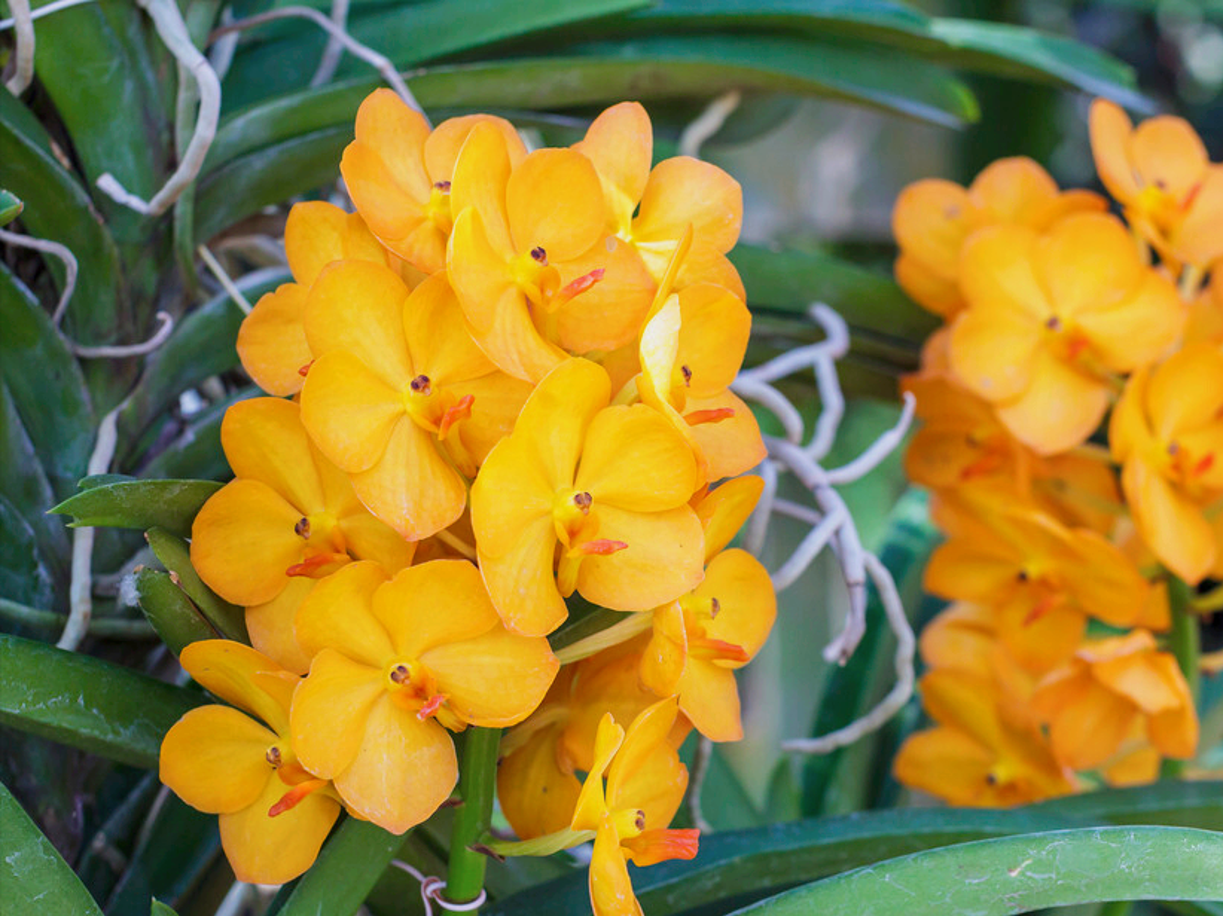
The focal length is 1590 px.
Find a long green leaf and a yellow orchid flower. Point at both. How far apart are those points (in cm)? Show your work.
Long green leaf: pixel (618, 85), depth: about 43.6 cm
Yellow orchid flower: pixel (633, 826), depth: about 30.8 cm
Offset in the image plane: about 17.8 cm
Depth offset = 43.6 - 30.8 = 12.8 cm
Total distance = sqrt(offset in the image plane^2 + depth offset^2) = sqrt(17.8^2 + 12.8^2) = 21.9 cm
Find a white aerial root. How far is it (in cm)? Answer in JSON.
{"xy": [832, 513], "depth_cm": 39.5}
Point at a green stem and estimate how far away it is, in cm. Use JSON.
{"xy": [1183, 649], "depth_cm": 42.7}
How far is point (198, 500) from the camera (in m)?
0.32
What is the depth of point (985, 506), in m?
0.42
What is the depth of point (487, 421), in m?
0.32
